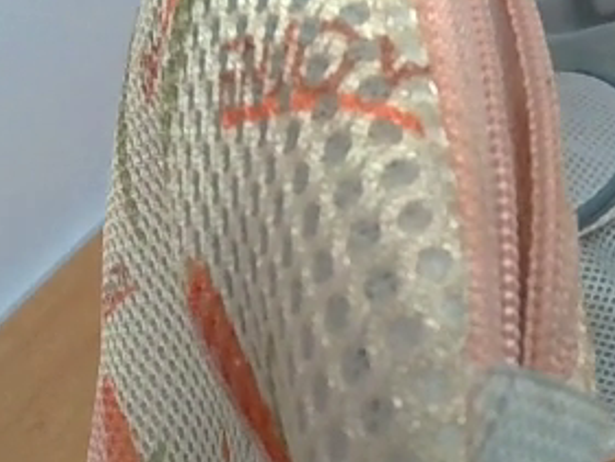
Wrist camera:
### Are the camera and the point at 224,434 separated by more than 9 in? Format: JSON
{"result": false}

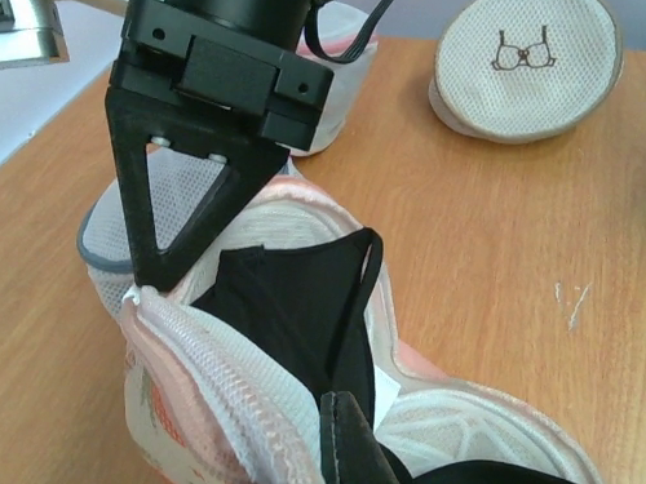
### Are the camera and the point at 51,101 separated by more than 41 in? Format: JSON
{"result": false}

